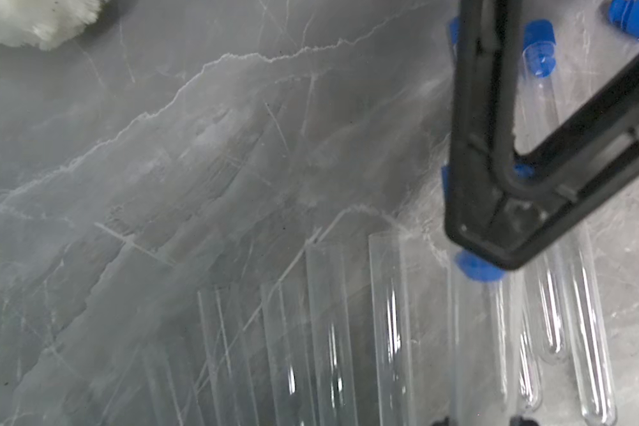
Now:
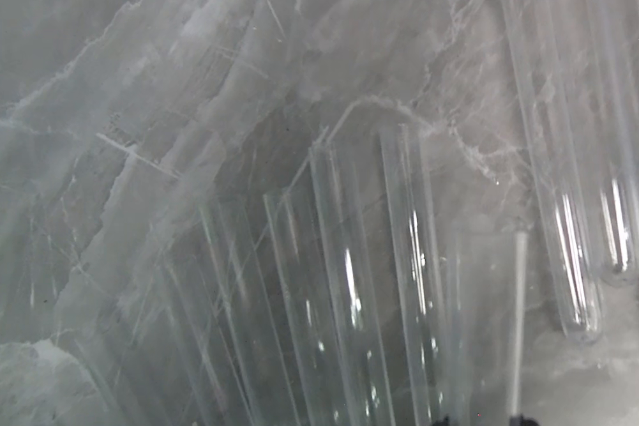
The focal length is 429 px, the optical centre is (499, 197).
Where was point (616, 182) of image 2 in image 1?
[551, 282]
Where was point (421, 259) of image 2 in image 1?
[396, 342]
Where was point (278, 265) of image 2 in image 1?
[263, 347]
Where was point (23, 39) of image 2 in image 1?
[31, 134]
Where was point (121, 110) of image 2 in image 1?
[124, 203]
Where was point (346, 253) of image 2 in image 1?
[332, 336]
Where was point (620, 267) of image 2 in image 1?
[555, 348]
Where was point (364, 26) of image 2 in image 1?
[358, 151]
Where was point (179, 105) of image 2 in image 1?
[183, 202]
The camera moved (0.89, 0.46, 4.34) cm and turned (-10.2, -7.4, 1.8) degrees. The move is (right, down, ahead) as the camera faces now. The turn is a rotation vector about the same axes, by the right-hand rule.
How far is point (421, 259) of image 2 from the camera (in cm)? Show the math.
Match in image 1: (396, 342)
Lens distortion: small, but non-square pixels can throw off triangulation
Estimated depth ≈ 15.4 cm
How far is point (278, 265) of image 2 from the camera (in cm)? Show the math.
Match in image 1: (263, 347)
Lens distortion: small, but non-square pixels can throw off triangulation
Estimated depth ≈ 16.9 cm
